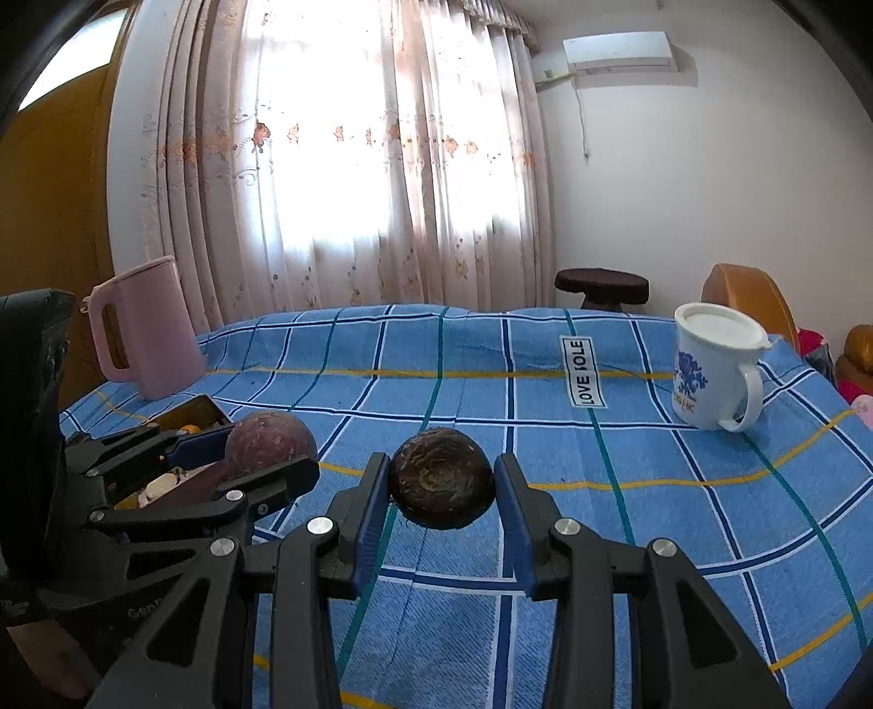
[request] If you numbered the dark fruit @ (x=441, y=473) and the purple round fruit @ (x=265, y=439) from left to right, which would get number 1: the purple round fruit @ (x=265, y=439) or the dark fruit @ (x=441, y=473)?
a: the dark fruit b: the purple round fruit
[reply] b
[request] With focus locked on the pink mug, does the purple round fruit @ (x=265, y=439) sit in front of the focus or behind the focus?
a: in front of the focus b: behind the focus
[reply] a
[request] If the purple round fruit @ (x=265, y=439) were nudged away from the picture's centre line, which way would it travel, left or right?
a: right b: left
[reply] b
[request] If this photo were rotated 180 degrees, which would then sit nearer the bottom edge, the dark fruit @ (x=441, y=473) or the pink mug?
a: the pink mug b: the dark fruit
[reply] a
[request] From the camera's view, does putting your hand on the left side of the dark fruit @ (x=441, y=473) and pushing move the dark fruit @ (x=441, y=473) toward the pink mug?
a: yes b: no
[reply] b
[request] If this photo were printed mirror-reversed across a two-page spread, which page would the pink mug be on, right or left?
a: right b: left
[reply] a
